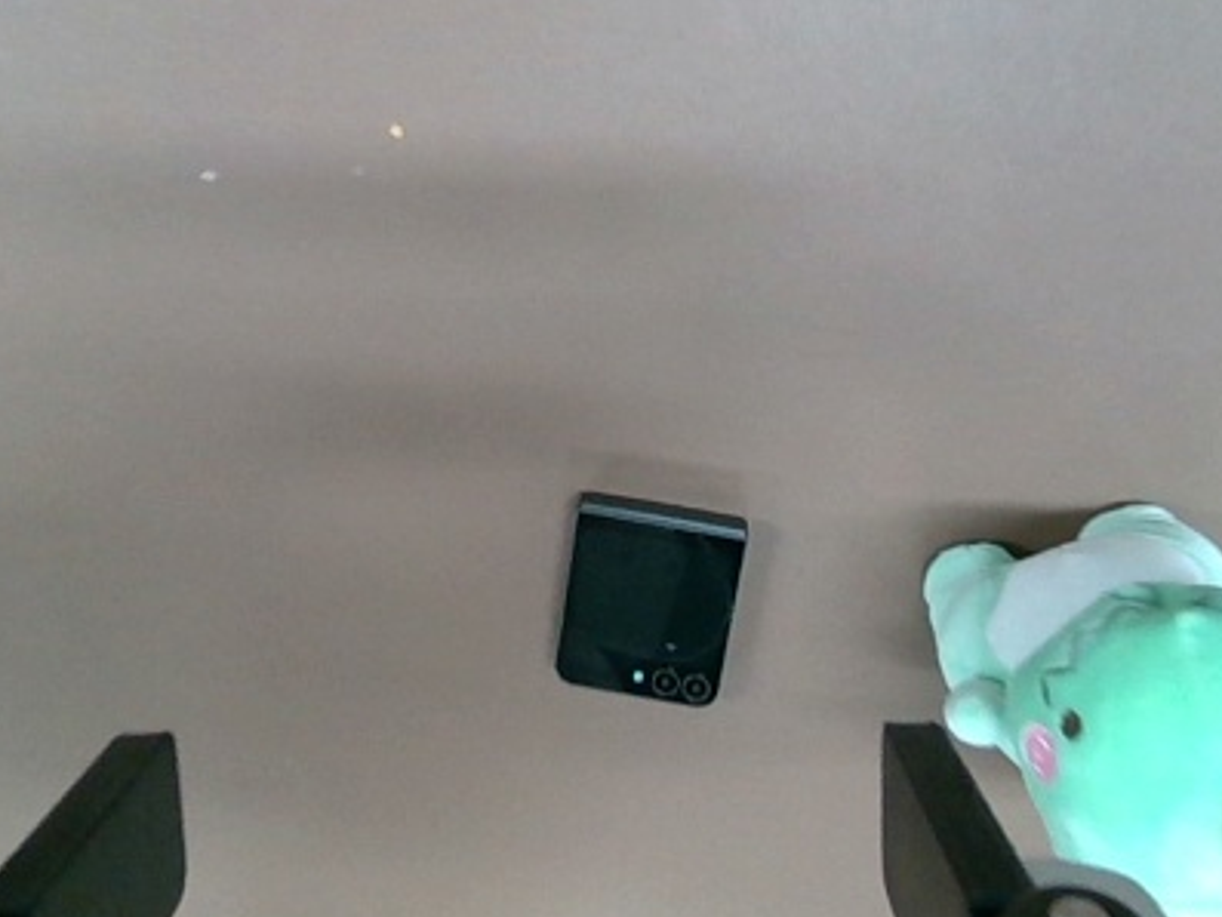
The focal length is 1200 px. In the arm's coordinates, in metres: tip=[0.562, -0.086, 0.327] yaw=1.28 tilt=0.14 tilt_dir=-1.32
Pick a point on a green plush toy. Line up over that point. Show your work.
Green plush toy: at (1189, 733)
Spot straight below the gripper: (670, 313)
Gap right in the picture ≈ 0.149 m
Gap up in the picture ≈ -0.082 m
Picture right, in the arm's axes = (cos(yaw), sin(yaw)) = (cos(1.28), sin(1.28)) = (0.287, 0.958)
Picture up, in the arm's axes = (-sin(yaw), cos(yaw)) = (-0.958, 0.287)
Move = gap right · picture right + gap up · picture up = 0.149 · (0.287, 0.958) + (-0.082) · (-0.958, 0.287) = (0.121, 0.119) m
New position = tip + move = (0.562, -0.086) + (0.121, 0.119) = (0.683, 0.033) m
Distance to move = √(0.121² + 0.119²) = 0.170 m
Lined up before the move (within 0.02 m)? 0.170 ≥ 0.02, so no
